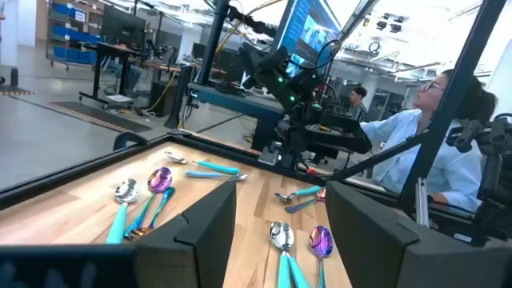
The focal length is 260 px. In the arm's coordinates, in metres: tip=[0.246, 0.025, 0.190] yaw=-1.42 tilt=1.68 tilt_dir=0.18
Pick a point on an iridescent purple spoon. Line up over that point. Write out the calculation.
Iridescent purple spoon: at (161, 178)
Going straight down, the gripper lands: below the picture
Error right in the picture ≈ -0.160 m
Error up in the picture ≈ 0.377 m
Picture right, in the arm's axes = (cos(yaw), sin(yaw)) = (cos(-1.42), sin(-1.42)) = (0.150, -0.989)
Picture up, in the arm's axes = (-sin(yaw), cos(yaw)) = (0.989, 0.150)
Move = error right × picture right + error up × picture up = -0.160 × (0.150, -0.989) + 0.377 × (0.989, 0.150) = (0.349, 0.215) m
Goal = tip + move = (0.246, 0.025) + (0.349, 0.215) = (0.595, 0.240) m
Length of the move = √(0.349² + 0.215²) = 0.410 m
Lined up to begin with (within 0.02 m)? 0.410 ≥ 0.02, so no
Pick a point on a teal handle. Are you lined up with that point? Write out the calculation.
Teal handle: at (114, 235)
Going straight down, the gripper lands: below the picture
Error right in the picture ≈ -0.155 m
Error up in the picture ≈ 0.201 m
Picture right, in the arm's axes = (cos(yaw), sin(yaw)) = (cos(-1.42), sin(-1.42)) = (0.150, -0.989)
Picture up, in the arm's axes = (-sin(yaw), cos(yaw)) = (0.989, 0.150)
Move = error right × picture right + error up × picture up = -0.155 × (0.150, -0.989) + 0.201 × (0.989, 0.150) = (0.176, 0.183) m
Goal = tip + move = (0.246, 0.025) + (0.176, 0.183) = (0.422, 0.208) m
Length of the move = √(0.176² + 0.183²) = 0.254 m
Lined up (within 0.02 m)? 0.254 ≥ 0.02, so no
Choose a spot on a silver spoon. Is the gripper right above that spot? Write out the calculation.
Silver spoon: at (280, 232)
Going straight down, the gripper lands: below the picture
Error right in the picture ≈ 0.078 m
Error up in the picture ≈ 0.296 m
Picture right, in the arm's axes = (cos(yaw), sin(yaw)) = (cos(-1.42), sin(-1.42)) = (0.150, -0.989)
Picture up, in the arm's axes = (-sin(yaw), cos(yaw)) = (0.989, 0.150)
Move = error right × picture right + error up × picture up = 0.078 × (0.150, -0.989) + 0.296 × (0.989, 0.150) = (0.304, -0.033) m
Goal = tip + move = (0.246, 0.025) + (0.304, -0.033) = (0.550, -0.008) m
Length of the move = √(0.304² + (-0.033)²) = 0.306 m
Lined up (within 0.02 m)? 0.306 ≥ 0.02, so no
